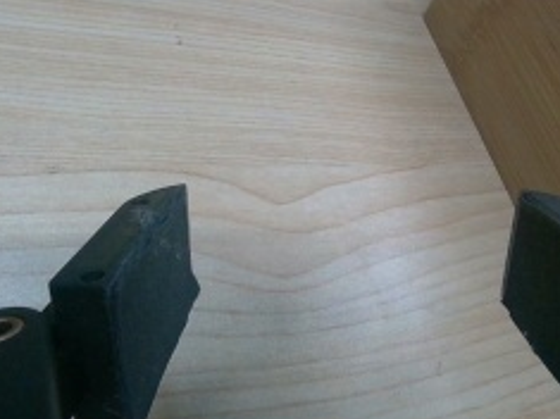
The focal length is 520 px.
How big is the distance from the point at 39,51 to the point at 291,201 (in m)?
0.096

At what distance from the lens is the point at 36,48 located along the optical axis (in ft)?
0.564

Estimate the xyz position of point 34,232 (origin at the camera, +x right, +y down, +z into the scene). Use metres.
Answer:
(-0.064, 0.006, 0.138)

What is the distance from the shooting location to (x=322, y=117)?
18.6 centimetres

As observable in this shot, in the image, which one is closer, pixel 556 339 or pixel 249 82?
pixel 556 339

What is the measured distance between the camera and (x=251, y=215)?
157mm

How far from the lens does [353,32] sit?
21.9 cm

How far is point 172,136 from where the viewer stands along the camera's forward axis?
0.545 ft

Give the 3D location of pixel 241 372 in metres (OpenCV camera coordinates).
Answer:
(-0.009, 0.041, 0.131)

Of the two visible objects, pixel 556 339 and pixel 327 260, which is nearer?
pixel 556 339

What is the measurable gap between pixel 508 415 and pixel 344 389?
0.160 feet

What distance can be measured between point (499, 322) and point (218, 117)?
0.112 metres

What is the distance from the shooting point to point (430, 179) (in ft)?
0.600

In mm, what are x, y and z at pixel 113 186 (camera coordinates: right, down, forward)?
(-48, -7, 151)

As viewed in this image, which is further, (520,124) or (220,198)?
(520,124)

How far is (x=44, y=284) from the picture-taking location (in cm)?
13.2

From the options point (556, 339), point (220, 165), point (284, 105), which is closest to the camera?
point (556, 339)

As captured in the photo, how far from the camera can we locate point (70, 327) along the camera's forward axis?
2.78 inches

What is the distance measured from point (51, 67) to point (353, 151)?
103 millimetres

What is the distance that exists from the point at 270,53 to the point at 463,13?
84mm

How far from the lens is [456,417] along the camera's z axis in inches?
5.41

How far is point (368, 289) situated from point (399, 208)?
0.111ft

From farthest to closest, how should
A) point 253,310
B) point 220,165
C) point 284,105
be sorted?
point 284,105, point 220,165, point 253,310
